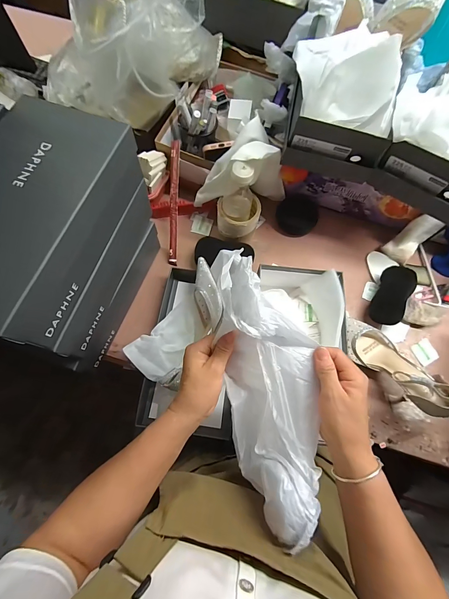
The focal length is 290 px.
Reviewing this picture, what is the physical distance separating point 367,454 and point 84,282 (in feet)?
1.341

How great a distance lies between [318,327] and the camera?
0.579 meters

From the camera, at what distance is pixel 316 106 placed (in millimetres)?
440

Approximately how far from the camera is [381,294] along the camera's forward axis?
589 millimetres

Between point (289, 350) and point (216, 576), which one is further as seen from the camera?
point (289, 350)

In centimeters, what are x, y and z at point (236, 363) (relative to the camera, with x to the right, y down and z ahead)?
(1.6, 8.5, 37.7)

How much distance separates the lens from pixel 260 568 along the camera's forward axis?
0.254 meters

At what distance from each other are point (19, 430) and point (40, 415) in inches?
3.32

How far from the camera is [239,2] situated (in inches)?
25.17

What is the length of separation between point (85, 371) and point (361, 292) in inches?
41.72

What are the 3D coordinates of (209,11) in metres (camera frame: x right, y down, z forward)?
(-0.035, -0.662, 0.653)

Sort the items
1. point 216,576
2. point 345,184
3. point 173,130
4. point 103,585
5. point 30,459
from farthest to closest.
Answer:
1. point 30,459
2. point 173,130
3. point 345,184
4. point 216,576
5. point 103,585

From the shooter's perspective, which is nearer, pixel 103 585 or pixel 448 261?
pixel 103 585

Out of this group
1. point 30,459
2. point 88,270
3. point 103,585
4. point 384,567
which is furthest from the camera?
point 30,459

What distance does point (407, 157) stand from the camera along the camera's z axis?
46.7cm

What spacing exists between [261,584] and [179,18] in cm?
87.6

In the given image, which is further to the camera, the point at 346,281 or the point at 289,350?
the point at 346,281

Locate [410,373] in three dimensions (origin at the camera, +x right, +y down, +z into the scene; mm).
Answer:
(318, 126, 490)

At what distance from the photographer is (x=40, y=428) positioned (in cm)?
107.6

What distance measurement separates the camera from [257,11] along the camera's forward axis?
0.644 metres

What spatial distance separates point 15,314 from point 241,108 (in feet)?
2.084

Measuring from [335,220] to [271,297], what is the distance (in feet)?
0.831

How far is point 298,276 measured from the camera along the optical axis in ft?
1.954
